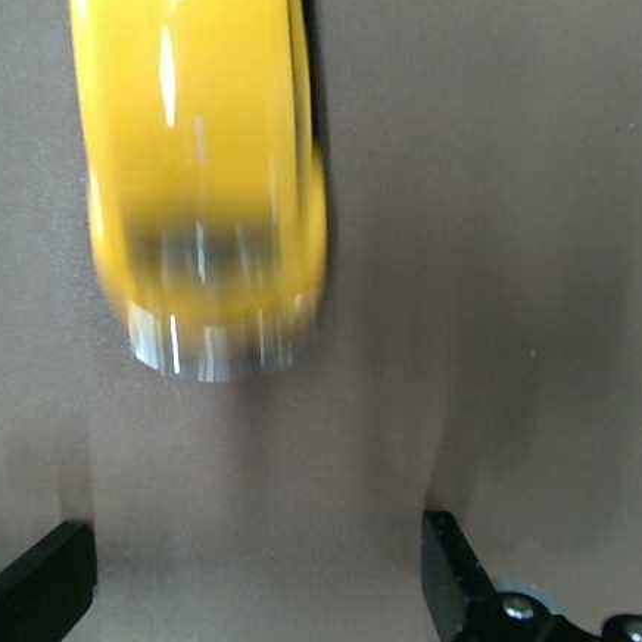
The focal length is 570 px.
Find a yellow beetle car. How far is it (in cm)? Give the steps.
Position in the image: (208, 223)
Opposite edges: (89, 167), (318, 153)
Apparent size = sqrt((318 - 89)**2 + (167 - 153)**2) = 229 px
True size ~ 4.7 cm
Distance = focal length * true size / apparent size = 570 * 4.7 / 229 = 11.7 cm
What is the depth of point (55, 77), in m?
0.120
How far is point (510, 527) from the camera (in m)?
0.141
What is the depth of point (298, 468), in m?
0.136
